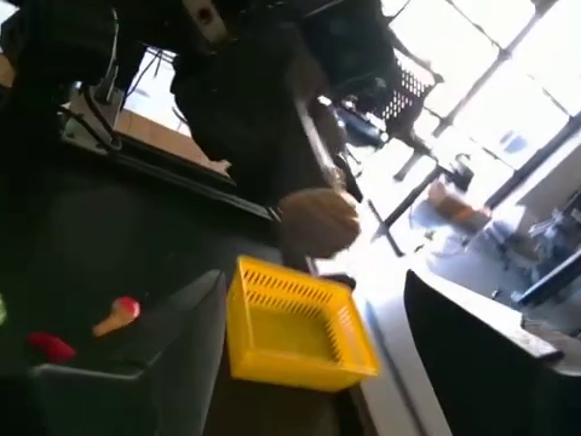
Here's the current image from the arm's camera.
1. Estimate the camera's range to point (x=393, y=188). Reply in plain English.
The distance between the camera and point (x=393, y=188) comes out to 13.2 ft.
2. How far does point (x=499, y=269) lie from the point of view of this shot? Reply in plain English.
Looking through the camera, point (x=499, y=269) is about 15.0 ft away.
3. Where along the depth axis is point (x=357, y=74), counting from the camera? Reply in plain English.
The photo places point (x=357, y=74) at a depth of 0.7 ft.
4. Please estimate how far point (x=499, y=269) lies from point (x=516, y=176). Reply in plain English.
A string stretched from point (x=499, y=269) to point (x=516, y=176) would measure 4.2 ft.
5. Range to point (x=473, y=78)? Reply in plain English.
Point (x=473, y=78) is at a depth of 13.5 ft.
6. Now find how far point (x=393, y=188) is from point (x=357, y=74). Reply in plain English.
A string stretched from point (x=357, y=74) to point (x=393, y=188) would measure 13.0 ft.
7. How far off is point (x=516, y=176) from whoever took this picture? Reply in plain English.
The distance between the camera and point (x=516, y=176) comes out to 16.3 ft.
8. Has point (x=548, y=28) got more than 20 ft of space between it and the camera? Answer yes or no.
No.
